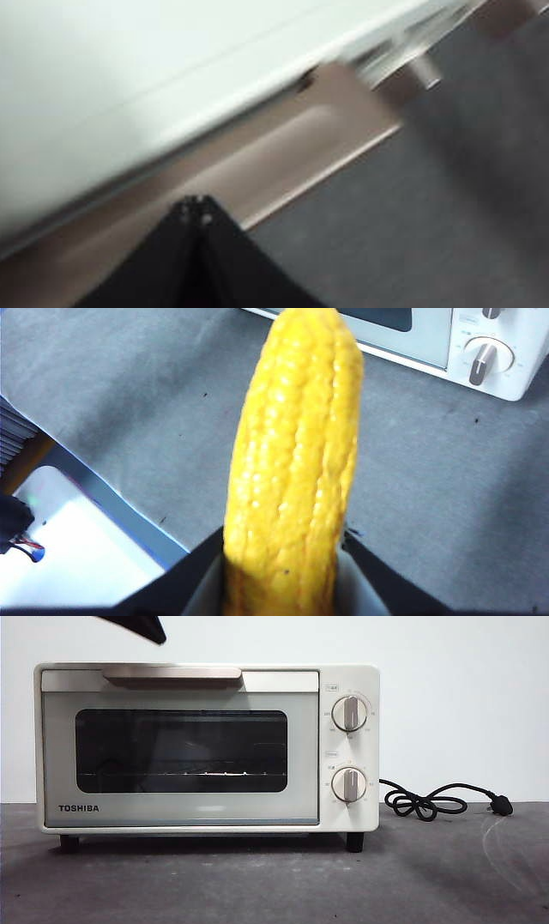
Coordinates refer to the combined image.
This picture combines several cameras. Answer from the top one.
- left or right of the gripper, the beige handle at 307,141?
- Right, that's it.
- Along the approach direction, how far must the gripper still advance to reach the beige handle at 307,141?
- Something like 0.056 m.
